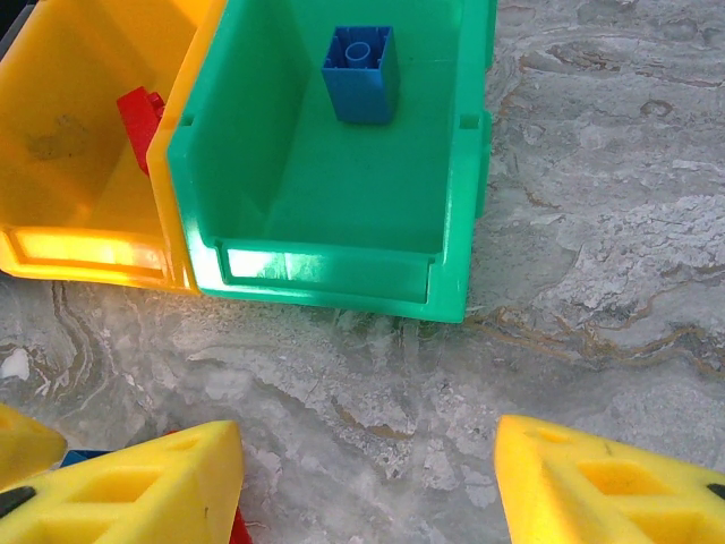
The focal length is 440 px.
Can you tell me which is farther away, the spot at column 455, row 274 or the spot at column 426, row 143? Tell me briefly. Looks like the spot at column 426, row 143.
Report the depth value at the spot at column 702, row 342. Tell me briefly. Close to 0.181 meters.
Could you estimate how far the spot at column 489, row 269 is from the camera? Tell me briefly. Depth: 0.213 meters.
